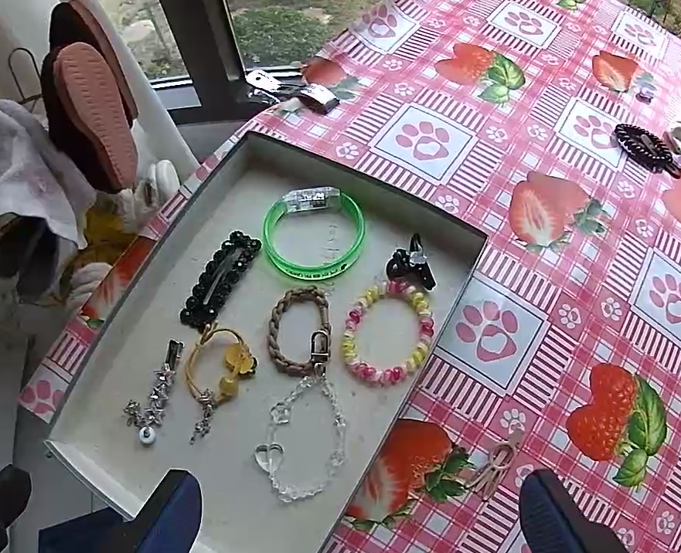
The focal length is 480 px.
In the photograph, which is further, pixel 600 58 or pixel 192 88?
pixel 192 88

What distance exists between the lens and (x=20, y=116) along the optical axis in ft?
1.592

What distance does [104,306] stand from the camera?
0.351 meters

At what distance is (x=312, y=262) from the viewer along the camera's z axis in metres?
0.361

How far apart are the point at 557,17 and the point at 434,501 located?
22.40 inches

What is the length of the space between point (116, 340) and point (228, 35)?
722 millimetres

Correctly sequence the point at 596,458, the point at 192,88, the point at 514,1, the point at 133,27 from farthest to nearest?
the point at 133,27 > the point at 192,88 > the point at 514,1 > the point at 596,458

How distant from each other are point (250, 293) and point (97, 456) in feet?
0.572

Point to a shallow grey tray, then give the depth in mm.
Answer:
(248,544), 283 mm

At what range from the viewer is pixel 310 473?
0.987 ft

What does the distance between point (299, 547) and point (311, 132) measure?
34.5 centimetres

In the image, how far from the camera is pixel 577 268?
0.355 metres

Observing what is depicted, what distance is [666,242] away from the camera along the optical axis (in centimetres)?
36.3

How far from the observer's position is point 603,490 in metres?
0.285

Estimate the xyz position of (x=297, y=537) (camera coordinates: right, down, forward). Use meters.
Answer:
(-0.031, 0.173, 0.284)

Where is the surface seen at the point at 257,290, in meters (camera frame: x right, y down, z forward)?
(-0.063, 0.010, 0.355)

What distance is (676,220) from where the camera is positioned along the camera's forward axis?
37.2cm

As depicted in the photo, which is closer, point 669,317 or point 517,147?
point 669,317

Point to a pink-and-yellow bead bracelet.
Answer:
(389, 333)

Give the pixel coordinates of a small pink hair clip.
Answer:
[497,464]
